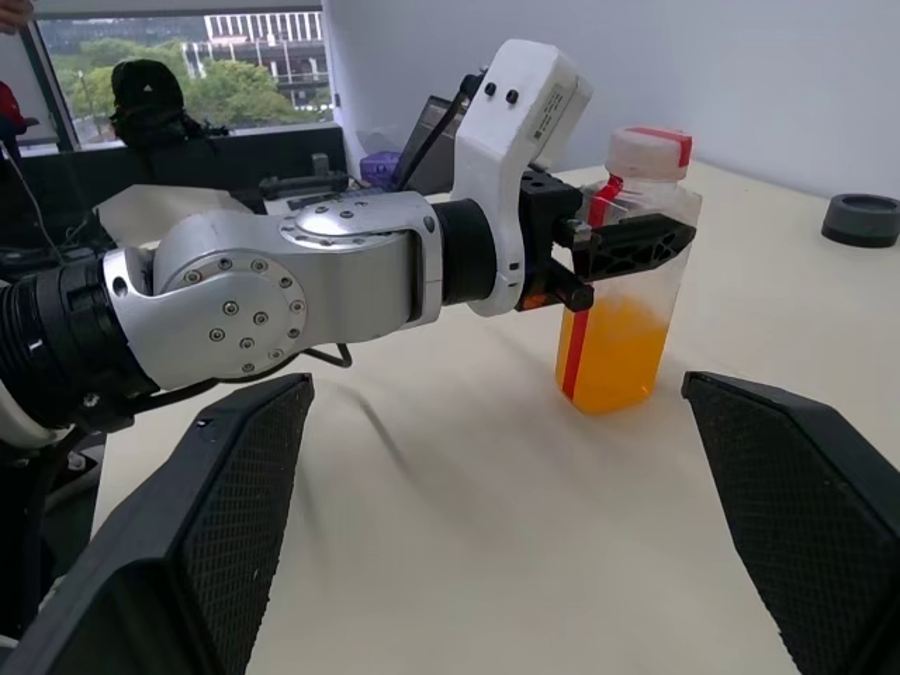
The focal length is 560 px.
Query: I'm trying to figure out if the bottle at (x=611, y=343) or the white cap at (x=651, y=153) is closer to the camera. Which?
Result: the white cap
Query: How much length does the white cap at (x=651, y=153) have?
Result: 3.9cm
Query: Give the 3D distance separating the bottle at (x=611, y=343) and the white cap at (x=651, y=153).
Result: 10.8cm
